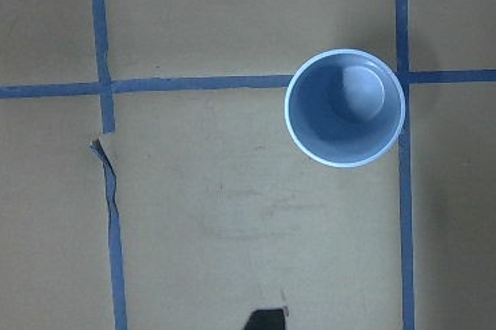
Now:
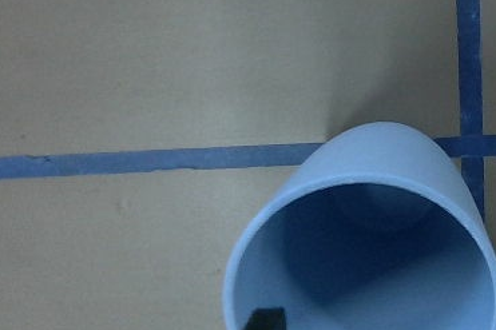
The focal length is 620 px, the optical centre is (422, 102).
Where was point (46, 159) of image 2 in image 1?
[168, 80]
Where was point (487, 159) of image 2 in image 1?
[411, 85]
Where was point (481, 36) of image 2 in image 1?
[407, 18]
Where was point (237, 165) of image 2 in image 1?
[274, 85]
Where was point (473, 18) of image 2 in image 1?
[403, 9]
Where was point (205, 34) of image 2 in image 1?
[262, 13]
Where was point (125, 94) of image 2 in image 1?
[216, 44]
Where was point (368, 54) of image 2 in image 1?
[347, 26]
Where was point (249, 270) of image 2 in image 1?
[291, 104]
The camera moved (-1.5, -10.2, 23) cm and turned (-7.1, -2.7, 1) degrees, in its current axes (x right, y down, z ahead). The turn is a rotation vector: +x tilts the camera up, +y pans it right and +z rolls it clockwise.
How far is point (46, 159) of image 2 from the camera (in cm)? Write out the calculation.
In image 1: (168, 80)
Lens distortion: small
Corrected for the turn = (168, 80) rotated by (7.1, 2.7, -1) degrees = (198, 8)
Disparity in x = 198 - 46 = 152 px
Pixels from centre = 198 - 422 = -224 px
Depth = (focal length × move right - pixels from centre × move ahead) / disparity = (620 × (-1.5) - (-224) × 23) / 152 = (-930 - (-5152)) / 152 = 4222 / 152 = 27.8 cm
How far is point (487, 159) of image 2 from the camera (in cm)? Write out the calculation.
In image 1: (411, 85)
Lens distortion: small
Corrected for the turn = (411, 85) rotated by (7.1, 2.7, -1) degrees = (439, 7)
Disparity in y = 7 - 159 = -152 px
Pixels from centre = 7 - 102 = -95 px
Depth = (focal length × move down - pixels from centre × move ahead) / disparity = (620 × (-10.2) - (-95) × 23) / (-152) = (-6324 - (-2185)) / (-152) = -4139 / (-152) = 27.2 cm
